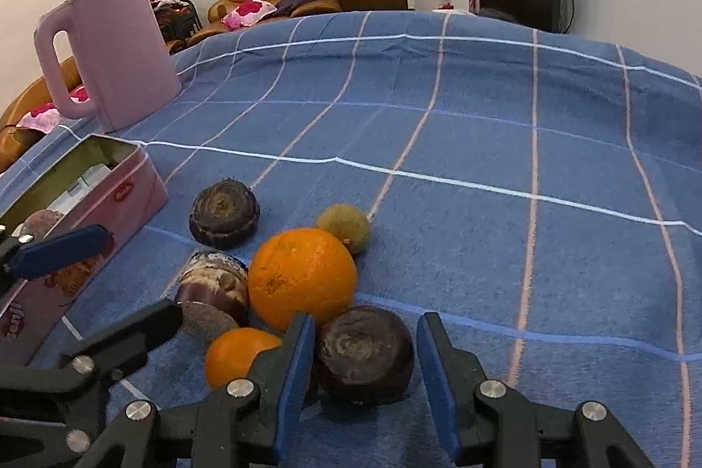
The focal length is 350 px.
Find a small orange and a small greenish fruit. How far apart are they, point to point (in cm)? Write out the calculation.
Small orange: at (237, 355), depth ≈ 11.1 cm
Small greenish fruit: at (345, 228), depth ≈ 16.3 cm
Offset in the image plane ≈ 5.7 cm
Depth offset = 16.3 - 11.1 = 5.2 cm
Distance = √(offset in the image plane² + depth offset²) = √(5.7² + 5.2²) = 7.7 cm
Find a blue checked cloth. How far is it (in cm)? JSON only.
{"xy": [529, 136], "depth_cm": 23.5}
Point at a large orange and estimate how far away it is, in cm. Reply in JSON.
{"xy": [303, 279], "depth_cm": 12.8}
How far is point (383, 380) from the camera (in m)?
0.105
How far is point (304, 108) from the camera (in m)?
0.305
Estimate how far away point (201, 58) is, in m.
0.426
